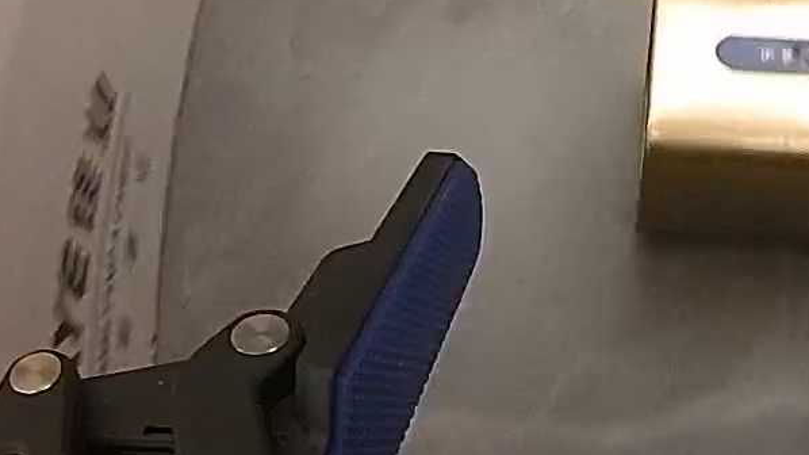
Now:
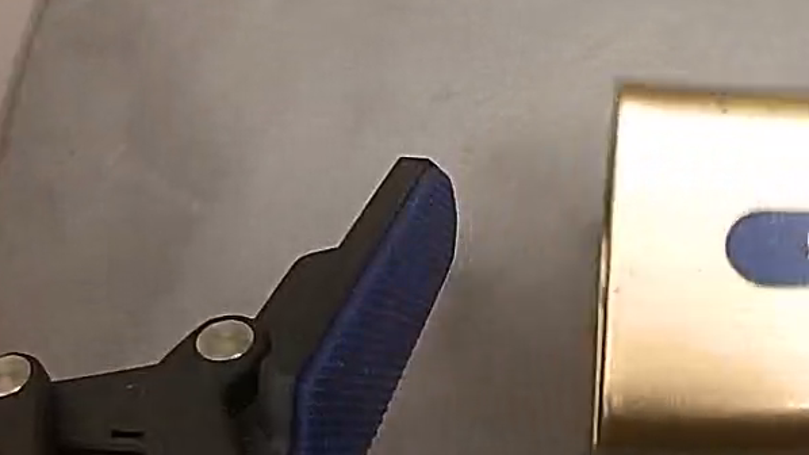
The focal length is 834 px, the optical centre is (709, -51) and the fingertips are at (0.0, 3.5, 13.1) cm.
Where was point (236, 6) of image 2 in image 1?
out of view
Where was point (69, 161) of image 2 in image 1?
[246, 67]
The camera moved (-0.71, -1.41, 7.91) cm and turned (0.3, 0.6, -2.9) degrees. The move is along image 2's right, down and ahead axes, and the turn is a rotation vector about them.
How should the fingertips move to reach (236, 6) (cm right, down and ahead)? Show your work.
Match in image 1: out of view, so can't triangulate
Depth by eye ≈ 15.0 cm
Right of the camera ≈ -9.7 cm
Down from the camera ≈ 1.2 cm
Offset = (right, down, depth) - fingertips = (-9.7, 1.2, 15.0) - (0.0, 3.5, 13.1) = (-9.7, -2.3, 1.9) cm
Between the fingers? no
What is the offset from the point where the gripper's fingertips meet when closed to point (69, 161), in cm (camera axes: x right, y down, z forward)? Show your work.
Match in image 1: (246, 67)
Lens distortion: too large to triangulate
Depth by eye ≈ 12.1 cm
Right of the camera ≈ -12.3 cm
Down from the camera ≈ 4.1 cm
Offset = (right, down, depth) - fingertips = (-12.3, 4.1, 12.1) - (0.0, 3.5, 13.1) = (-12.3, 0.6, -1.0) cm
Between the fingers? no
